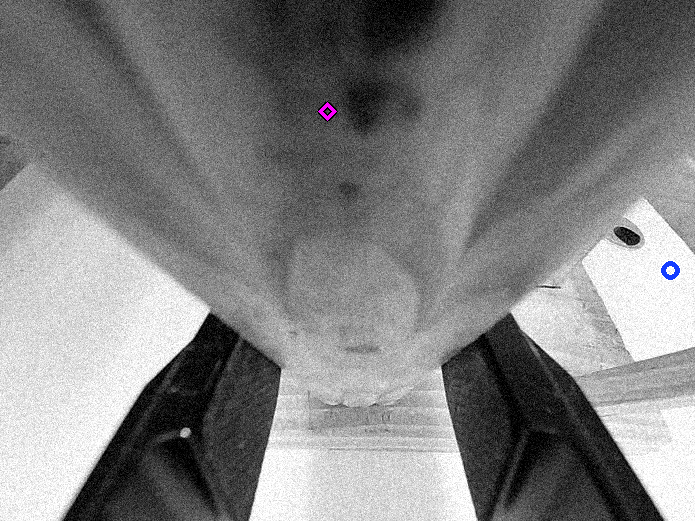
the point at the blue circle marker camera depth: 0.306 meters
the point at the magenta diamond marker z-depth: 0.034 meters
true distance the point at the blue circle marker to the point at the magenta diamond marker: 0.405 meters
